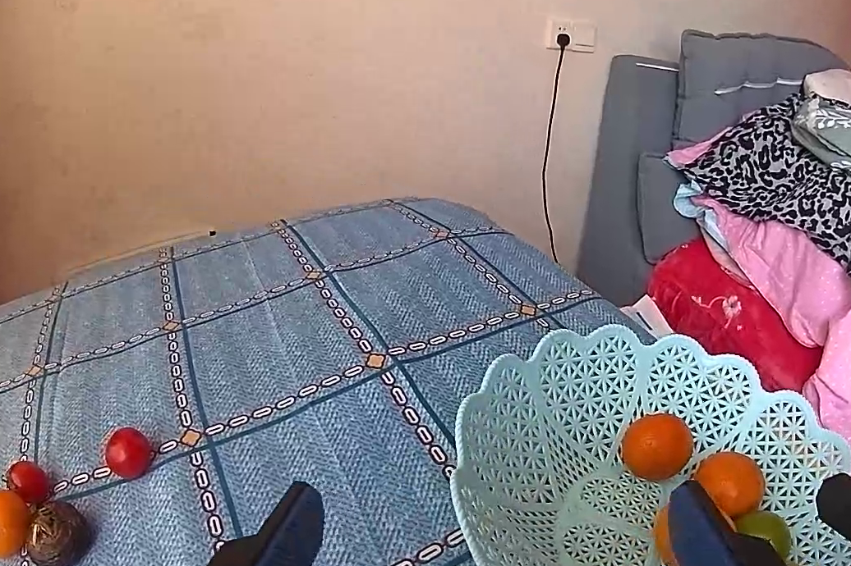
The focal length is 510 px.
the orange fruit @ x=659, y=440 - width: 3.7 centimetres
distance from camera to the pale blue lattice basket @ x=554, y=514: 23.8 centimetres
